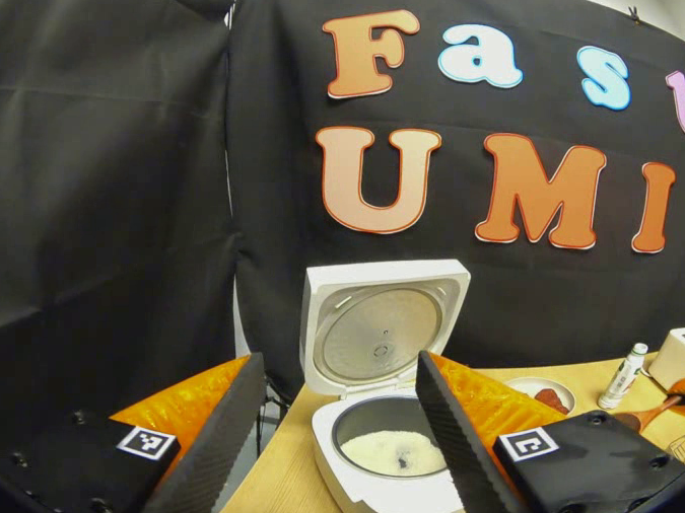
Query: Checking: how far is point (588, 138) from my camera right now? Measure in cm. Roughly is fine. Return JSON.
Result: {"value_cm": 60}
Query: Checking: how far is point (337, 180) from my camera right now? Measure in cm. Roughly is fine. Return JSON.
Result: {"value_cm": 79}
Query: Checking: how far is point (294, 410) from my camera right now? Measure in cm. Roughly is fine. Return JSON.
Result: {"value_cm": 62}
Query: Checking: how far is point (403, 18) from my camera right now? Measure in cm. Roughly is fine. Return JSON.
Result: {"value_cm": 62}
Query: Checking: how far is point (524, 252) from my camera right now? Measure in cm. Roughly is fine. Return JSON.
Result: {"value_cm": 72}
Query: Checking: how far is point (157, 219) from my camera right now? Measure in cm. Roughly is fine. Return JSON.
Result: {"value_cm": 62}
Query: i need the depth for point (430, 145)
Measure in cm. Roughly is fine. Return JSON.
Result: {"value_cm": 71}
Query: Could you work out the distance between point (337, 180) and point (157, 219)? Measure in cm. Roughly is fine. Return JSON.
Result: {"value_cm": 44}
